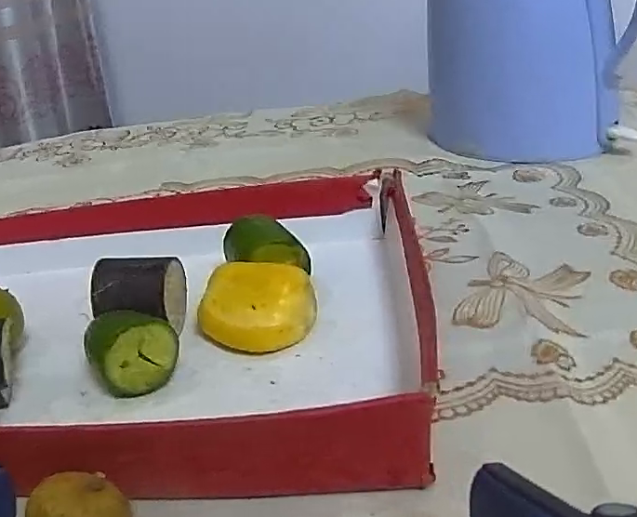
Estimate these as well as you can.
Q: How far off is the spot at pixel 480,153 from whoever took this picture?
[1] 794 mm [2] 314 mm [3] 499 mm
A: [3] 499 mm
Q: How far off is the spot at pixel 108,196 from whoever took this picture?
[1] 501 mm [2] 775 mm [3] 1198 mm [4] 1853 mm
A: [1] 501 mm
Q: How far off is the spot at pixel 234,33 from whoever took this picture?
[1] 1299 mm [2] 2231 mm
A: [1] 1299 mm
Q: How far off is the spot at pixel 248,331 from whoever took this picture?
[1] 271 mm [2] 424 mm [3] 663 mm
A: [1] 271 mm
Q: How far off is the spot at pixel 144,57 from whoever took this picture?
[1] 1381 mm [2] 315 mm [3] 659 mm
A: [1] 1381 mm
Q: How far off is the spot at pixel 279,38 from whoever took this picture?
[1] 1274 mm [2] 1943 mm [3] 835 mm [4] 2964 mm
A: [1] 1274 mm
